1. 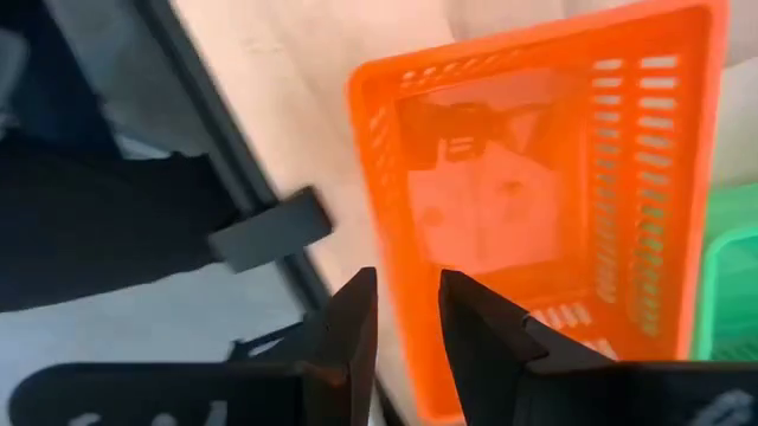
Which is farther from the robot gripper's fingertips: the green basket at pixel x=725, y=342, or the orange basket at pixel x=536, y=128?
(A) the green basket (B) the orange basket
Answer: A
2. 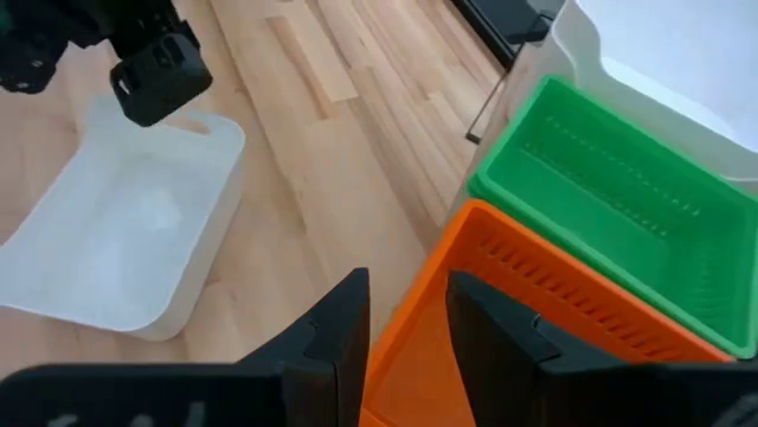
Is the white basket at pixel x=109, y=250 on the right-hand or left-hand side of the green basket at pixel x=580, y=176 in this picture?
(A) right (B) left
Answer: B
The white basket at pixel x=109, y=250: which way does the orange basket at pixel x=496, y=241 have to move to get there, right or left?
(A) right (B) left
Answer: B
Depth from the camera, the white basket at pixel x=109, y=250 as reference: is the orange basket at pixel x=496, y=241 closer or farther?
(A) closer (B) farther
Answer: A
